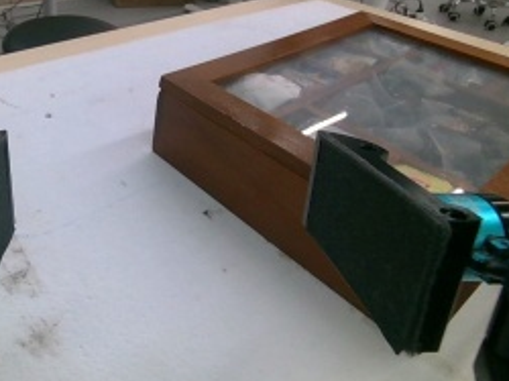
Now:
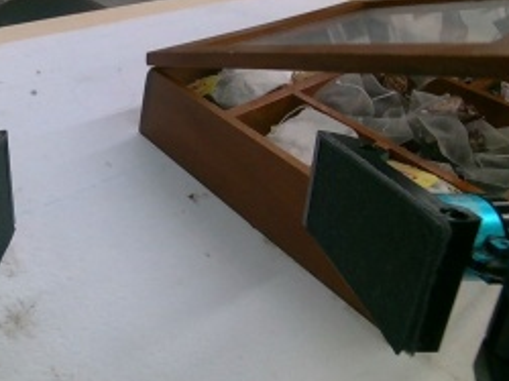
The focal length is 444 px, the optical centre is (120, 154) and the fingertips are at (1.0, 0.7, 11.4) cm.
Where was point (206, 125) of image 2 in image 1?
[218, 141]
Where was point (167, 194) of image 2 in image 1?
[182, 211]
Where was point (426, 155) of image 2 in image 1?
[438, 164]
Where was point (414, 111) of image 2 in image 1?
[424, 119]
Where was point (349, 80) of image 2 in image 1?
[357, 91]
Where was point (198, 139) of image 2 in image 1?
[211, 155]
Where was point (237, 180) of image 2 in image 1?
[250, 194]
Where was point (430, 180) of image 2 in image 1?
[444, 187]
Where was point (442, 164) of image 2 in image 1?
[454, 172]
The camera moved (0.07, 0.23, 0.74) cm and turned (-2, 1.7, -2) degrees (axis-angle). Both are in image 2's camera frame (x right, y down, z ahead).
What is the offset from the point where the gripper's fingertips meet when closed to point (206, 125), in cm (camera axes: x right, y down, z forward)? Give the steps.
In image 1: (218, 141)
Lens distortion: small
Corrected for the turn = (218, 141) rotated by (2, -1.7, 2) degrees = (205, 129)
Parallax in y = 129 - 125 = 4 px, too small to triangulate
Depth ≈ 26.0 cm
Right of the camera = (x - centre x) × depth / focal length = (206 - 120) × 26.0 / 444 = 5.0 cm
Down from the camera = (y - centre y) × depth / focal length = (125 - 154) × 26.0 / 444 = -1.7 cm
Offset = (right, down, depth) - fingertips = (5.0, -1.7, 26.0) - (1.0, 0.7, 11.4) = (4.0, -2.4, 14.6) cm
Between the fingers? no
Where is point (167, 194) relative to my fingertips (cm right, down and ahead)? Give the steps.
In image 1: (182, 211)
Lens distortion: small
Corrected for the turn = (182, 211) rotated by (2, -1.7, 2) degrees = (167, 197)
Parallax in y = 197 - 194 = 3 px, too small to triangulate
Depth ≈ 27.0 cm
Right of the camera = (x - centre x) × depth / focal length = (167 - 120) × 27.0 / 444 = 2.9 cm
Down from the camera = (y - centre y) × depth / focal length = (194 - 154) × 27.0 / 444 = 2.4 cm
Offset = (right, down, depth) - fingertips = (2.9, 2.4, 27.0) - (1.0, 0.7, 11.4) = (1.9, 1.7, 15.6) cm
Between the fingers? no
